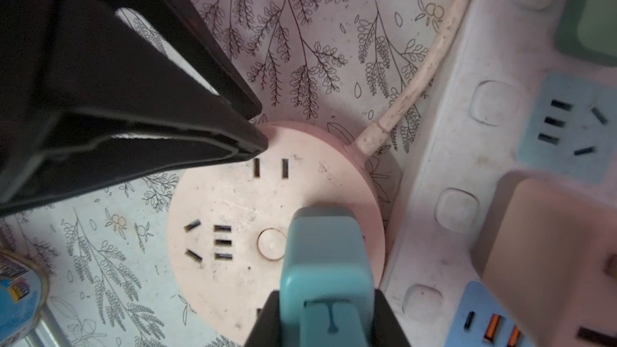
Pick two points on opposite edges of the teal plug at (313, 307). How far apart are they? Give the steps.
True size ≈ 2.5 cm
Opposite edges: (280, 307), (373, 307)
Apparent size = 373 - 280 = 93 px
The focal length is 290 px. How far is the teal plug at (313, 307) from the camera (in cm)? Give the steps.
Distance = focal length · true size / apparent size = 290 · 2.5 / 93 = 7.8 cm
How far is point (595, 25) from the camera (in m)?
0.087
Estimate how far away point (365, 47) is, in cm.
14.3
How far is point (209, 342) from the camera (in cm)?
17.2
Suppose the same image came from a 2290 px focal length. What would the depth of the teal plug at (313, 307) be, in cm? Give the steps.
Distance = focal length · true size / apparent size = 2290 · 2.5 / 93 = 61.6 cm
